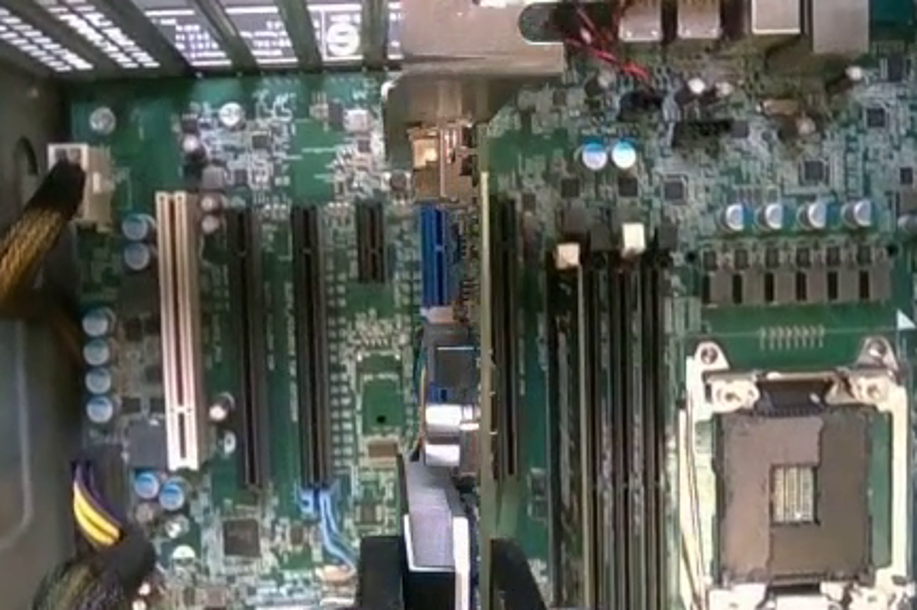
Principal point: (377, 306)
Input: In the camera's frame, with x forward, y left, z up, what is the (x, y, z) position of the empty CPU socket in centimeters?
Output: [27.3, -13.7, -6.3]
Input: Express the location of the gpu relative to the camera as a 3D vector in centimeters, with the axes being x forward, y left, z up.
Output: [14.1, -1.0, -3.4]
